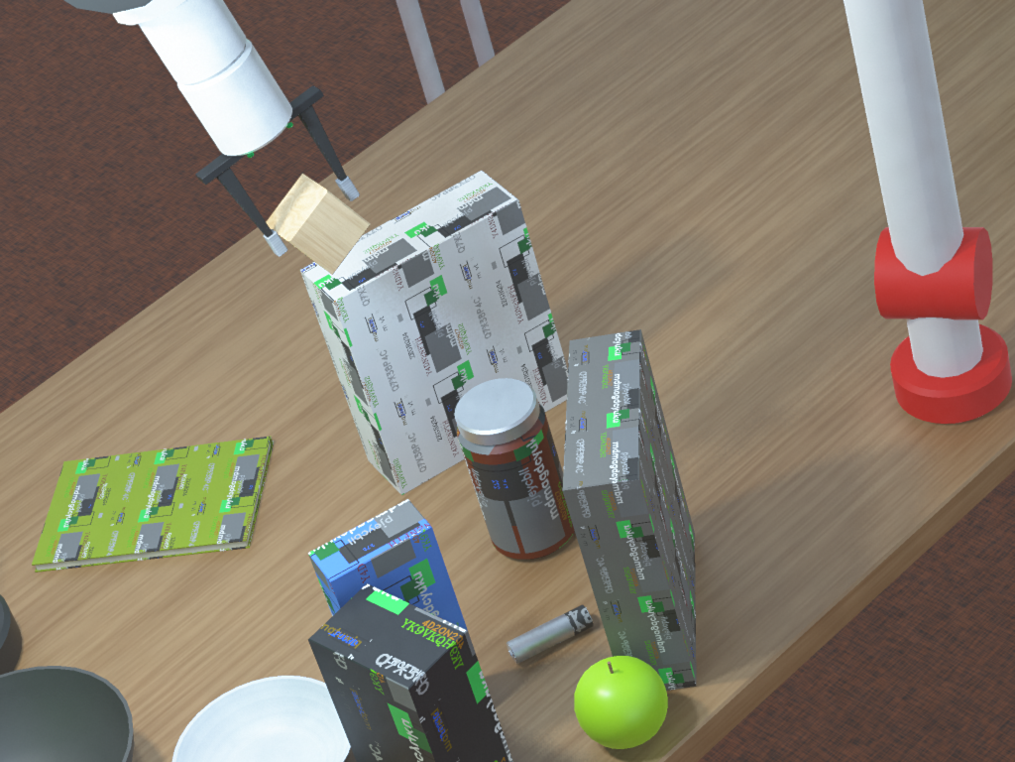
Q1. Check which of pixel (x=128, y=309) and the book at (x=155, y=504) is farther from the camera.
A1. pixel (x=128, y=309)

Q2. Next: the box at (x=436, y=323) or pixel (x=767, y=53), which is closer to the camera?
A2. the box at (x=436, y=323)

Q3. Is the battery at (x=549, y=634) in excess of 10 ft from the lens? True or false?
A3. false

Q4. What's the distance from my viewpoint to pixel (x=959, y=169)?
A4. 7.8 ft

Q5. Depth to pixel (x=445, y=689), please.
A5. 6.0 ft

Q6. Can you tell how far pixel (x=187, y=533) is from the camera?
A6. 7.3 ft

